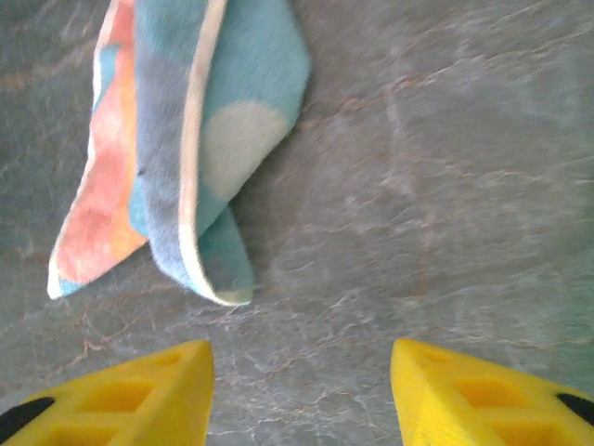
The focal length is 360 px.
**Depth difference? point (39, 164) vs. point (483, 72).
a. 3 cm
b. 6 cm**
b. 6 cm

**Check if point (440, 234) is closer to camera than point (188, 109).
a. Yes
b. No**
b. No

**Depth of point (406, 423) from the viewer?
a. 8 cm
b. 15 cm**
a. 8 cm

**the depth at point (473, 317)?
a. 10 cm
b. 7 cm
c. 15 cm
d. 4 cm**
c. 15 cm

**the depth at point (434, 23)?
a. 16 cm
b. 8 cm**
a. 16 cm

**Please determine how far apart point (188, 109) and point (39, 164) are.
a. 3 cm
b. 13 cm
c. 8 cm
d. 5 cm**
b. 13 cm

